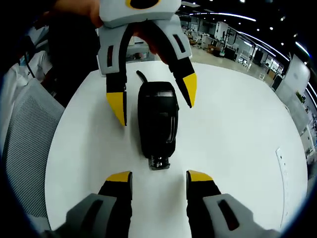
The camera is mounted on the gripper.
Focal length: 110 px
Query: What's the range from the camera to the small metal hook @ (159, 162) (millimetres)? Roughly is fine.
Result: approximately 131 millimeters
Query: What's the range from the camera to the surface at (184, 82) (millimetres)? Roughly is fine.
Result: approximately 120 millimeters
Query: What's the range from the camera to the surface at (190, 86) (millimetres)? Roughly is fine.
Result: approximately 123 millimeters
Query: What's the range from the camera to the surface at (190, 89) (millimetres)? Roughly is fine.
Result: approximately 125 millimeters
Query: What's the range from the camera to the surface at (196, 69) (millimetres)? Roughly is fine.
Result: approximately 352 millimeters
Query: What's the range from the camera to the surface at (129, 132) (millimetres)? Roughly is fine.
Result: approximately 175 millimeters
